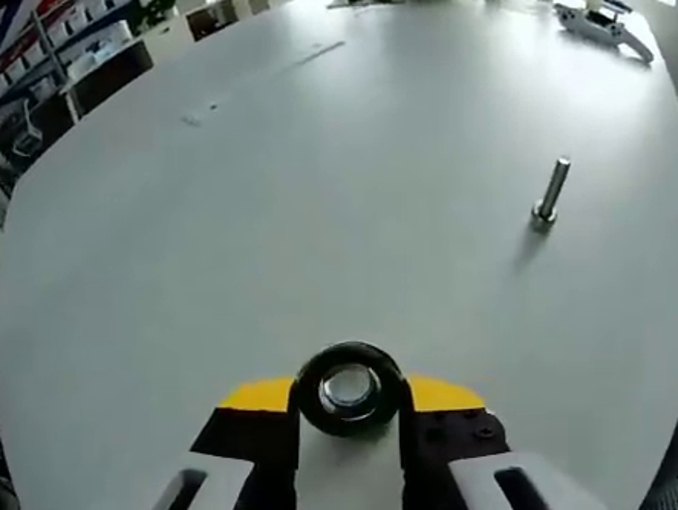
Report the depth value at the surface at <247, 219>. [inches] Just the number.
10.2
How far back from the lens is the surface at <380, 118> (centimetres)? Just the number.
31.0
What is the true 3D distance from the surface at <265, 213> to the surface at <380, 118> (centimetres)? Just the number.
15.6
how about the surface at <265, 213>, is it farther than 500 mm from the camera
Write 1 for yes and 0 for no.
0
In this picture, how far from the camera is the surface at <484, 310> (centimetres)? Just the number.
18.0
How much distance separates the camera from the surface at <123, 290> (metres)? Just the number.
0.242
